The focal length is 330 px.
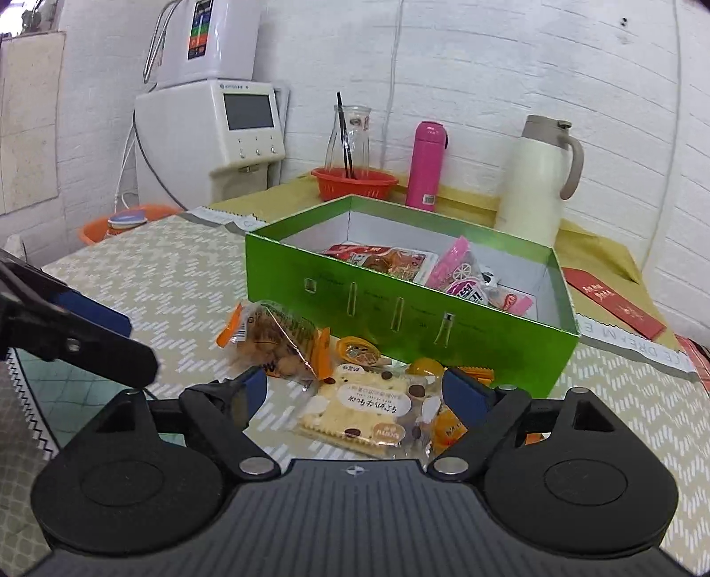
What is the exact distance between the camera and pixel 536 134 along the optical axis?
491mm

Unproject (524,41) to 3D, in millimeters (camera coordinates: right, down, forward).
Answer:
(358, -527, 487)

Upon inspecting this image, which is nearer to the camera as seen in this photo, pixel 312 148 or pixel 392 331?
pixel 392 331

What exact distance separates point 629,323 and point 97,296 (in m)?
0.67

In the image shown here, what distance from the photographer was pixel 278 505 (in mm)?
44

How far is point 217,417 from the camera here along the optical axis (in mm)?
75

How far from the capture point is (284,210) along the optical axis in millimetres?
595

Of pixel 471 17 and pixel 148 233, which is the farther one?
pixel 471 17

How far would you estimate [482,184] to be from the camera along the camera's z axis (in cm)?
66.8

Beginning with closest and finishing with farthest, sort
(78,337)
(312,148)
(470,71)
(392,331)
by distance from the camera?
(78,337) < (392,331) < (470,71) < (312,148)

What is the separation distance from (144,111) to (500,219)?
3.238ft

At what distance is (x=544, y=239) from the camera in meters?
0.55

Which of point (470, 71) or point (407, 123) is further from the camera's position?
point (407, 123)

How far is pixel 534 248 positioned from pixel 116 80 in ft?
3.95

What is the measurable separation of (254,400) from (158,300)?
24.1 centimetres

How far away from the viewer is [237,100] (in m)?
0.66

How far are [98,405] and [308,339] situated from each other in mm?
165

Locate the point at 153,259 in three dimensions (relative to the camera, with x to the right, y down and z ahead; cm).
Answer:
(-26.3, -3.8, 37.1)

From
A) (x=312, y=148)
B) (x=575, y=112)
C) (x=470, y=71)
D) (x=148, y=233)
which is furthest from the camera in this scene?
(x=312, y=148)

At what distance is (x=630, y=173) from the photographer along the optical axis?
19.33 inches

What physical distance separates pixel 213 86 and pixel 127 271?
0.51 metres

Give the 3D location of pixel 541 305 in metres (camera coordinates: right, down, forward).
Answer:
(0.209, 0.019, 0.333)

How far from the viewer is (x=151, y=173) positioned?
31.31 inches
